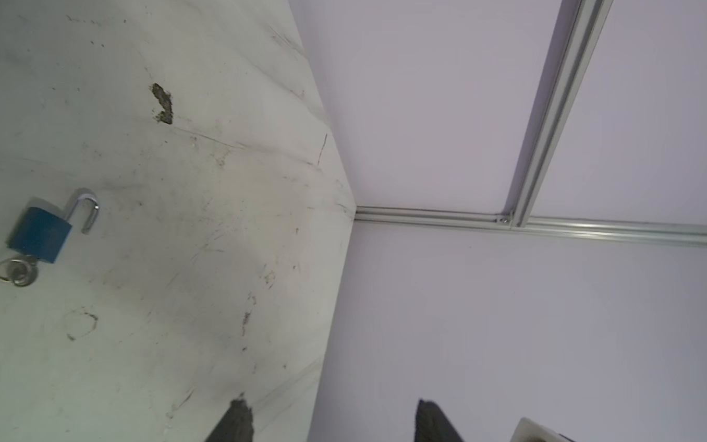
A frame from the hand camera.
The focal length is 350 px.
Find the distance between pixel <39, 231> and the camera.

197 millimetres.

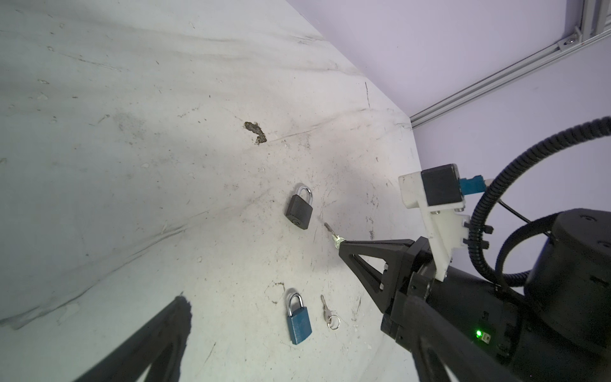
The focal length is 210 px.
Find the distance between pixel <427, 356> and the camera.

82 millimetres.

